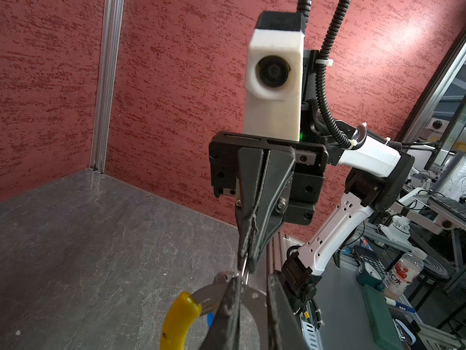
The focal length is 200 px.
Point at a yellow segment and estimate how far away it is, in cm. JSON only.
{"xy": [185, 311], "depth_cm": 12.3}
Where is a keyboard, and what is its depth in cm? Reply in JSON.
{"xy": [445, 201], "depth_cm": 57.3}
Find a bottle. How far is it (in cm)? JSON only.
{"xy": [398, 278], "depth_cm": 71.6}
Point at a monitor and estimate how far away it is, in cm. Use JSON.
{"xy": [464, 111], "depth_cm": 51.1}
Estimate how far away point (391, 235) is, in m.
1.20
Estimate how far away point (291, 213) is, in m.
0.18
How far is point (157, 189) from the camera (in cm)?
81.1
